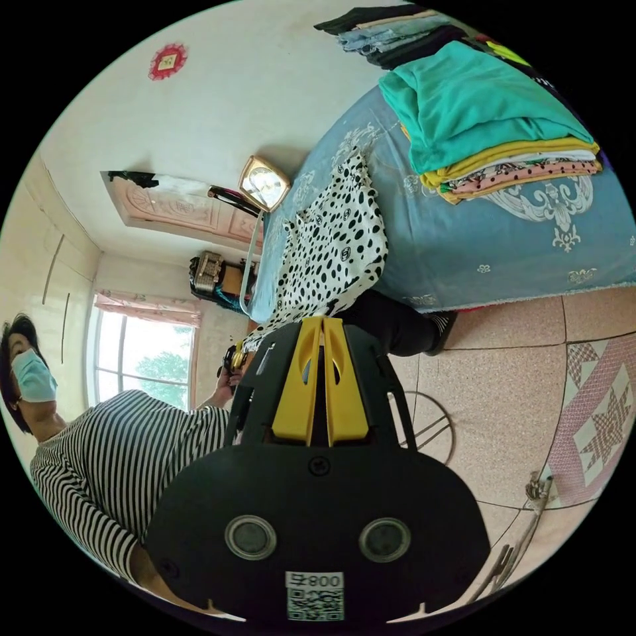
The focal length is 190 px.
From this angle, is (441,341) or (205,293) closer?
(441,341)

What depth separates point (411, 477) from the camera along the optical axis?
0.04m

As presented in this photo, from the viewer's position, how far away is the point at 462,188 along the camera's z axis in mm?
196

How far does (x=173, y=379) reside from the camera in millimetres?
2937

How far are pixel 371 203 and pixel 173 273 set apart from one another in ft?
12.74

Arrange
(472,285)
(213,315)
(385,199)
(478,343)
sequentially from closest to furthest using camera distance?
1. (472,285)
2. (385,199)
3. (478,343)
4. (213,315)

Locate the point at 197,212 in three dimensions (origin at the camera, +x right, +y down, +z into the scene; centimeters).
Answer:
(-150.4, -133.3, 171.6)

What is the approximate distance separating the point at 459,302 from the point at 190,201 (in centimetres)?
250.7

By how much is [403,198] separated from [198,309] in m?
3.71

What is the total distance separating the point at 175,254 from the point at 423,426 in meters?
3.90

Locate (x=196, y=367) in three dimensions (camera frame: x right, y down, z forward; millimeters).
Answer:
(-2447, 876, 3101)

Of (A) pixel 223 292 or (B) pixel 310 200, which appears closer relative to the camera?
(B) pixel 310 200

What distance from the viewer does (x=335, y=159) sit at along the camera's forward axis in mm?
671

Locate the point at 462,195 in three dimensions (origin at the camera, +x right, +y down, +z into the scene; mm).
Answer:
(235, -211, 207)

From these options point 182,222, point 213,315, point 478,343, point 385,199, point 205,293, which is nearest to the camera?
point 385,199

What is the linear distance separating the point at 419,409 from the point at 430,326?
19.16 inches

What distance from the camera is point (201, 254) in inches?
100.11

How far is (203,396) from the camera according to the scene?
3075 millimetres

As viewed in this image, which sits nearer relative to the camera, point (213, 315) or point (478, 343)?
point (478, 343)

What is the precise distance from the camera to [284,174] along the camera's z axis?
1.12m

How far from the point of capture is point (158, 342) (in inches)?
109.66

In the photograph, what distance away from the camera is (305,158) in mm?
1035

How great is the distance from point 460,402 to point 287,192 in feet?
5.63
